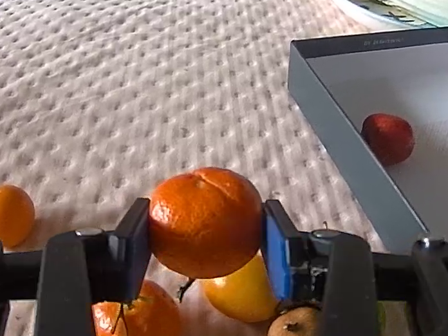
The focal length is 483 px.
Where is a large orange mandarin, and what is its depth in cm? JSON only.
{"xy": [205, 220], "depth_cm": 13.1}
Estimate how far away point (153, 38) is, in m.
0.438
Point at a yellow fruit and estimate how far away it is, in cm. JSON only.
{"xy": [242, 297], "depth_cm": 19.6}
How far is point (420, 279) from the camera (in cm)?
8.1
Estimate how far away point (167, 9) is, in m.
0.484
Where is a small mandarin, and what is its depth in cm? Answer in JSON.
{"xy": [6, 214], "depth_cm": 23.1}
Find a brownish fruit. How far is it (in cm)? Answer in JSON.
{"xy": [294, 326], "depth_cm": 18.4}
